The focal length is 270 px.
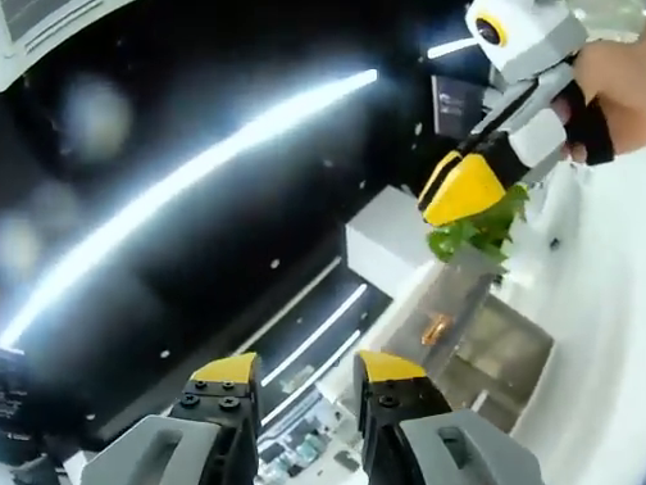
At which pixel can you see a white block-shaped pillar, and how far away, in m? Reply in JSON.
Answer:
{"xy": [394, 241], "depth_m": 3.341}

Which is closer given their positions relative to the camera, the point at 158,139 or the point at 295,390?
the point at 158,139

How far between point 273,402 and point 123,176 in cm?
477.5

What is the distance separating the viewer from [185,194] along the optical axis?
2037 millimetres

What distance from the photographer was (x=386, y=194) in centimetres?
386.1

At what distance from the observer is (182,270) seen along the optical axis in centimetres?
230.5

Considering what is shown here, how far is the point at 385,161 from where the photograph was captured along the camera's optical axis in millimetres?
3739

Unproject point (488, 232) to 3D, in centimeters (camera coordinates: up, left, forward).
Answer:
(1.5, -34.6, 49.1)

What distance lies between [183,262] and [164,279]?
248mm

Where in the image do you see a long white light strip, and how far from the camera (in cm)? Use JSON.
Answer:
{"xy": [183, 178], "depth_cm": 158.7}

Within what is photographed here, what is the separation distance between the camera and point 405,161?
4.036 meters

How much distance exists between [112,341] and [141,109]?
2.125 meters

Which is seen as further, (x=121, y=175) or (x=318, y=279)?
(x=318, y=279)

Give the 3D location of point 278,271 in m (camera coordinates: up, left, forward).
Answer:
(-0.352, 0.533, 3.266)

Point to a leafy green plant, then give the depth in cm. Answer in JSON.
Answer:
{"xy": [480, 235], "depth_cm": 48.9}

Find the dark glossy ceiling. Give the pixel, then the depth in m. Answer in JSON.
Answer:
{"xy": [273, 31], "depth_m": 1.827}

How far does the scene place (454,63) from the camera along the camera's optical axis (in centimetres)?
366.1

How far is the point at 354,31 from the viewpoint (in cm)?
235.9

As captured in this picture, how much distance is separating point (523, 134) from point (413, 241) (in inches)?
131.01

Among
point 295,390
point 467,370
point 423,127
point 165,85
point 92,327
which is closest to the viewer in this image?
point 467,370

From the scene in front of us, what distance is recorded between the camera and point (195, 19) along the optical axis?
1.360 meters
